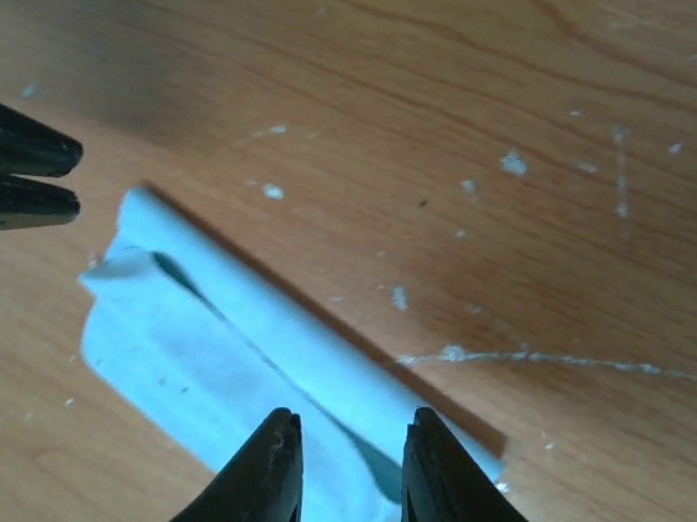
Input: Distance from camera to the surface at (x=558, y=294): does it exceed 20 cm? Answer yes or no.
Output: no
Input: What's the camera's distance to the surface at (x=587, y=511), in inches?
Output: Somewhere near 4.9 in.
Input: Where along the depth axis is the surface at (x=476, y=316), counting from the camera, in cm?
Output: It's 13.0 cm away.
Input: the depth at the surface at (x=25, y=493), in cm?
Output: Looks like 18.6 cm.
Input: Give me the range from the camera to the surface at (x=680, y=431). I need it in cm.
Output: Around 11.7 cm.
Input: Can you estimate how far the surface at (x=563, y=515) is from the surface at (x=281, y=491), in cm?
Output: Estimated: 8.9 cm.
